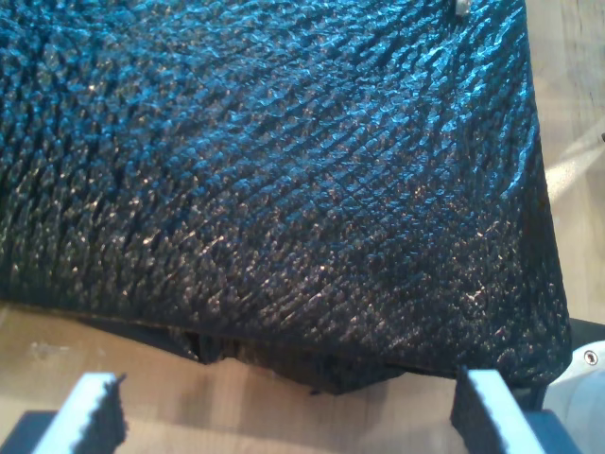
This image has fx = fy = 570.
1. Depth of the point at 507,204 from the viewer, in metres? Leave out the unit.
0.273
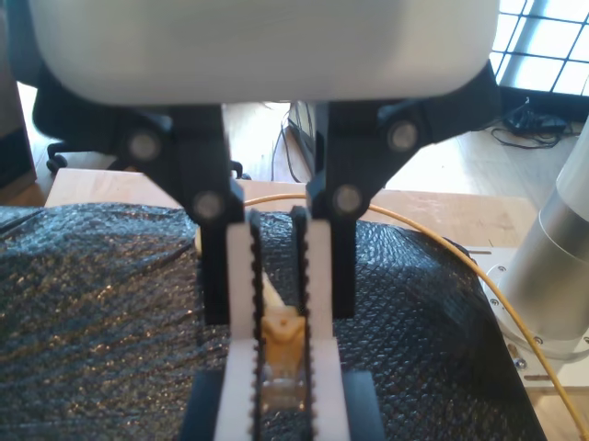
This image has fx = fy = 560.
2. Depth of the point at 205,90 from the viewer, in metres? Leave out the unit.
0.100
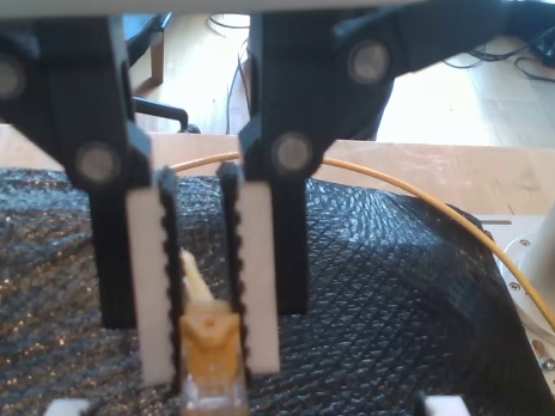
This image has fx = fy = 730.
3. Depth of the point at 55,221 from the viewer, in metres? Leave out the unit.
0.482
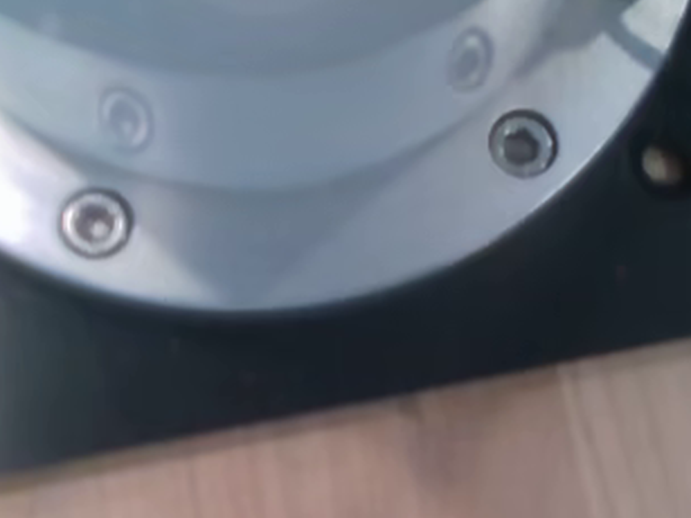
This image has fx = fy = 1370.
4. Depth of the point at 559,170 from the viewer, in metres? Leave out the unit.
0.177
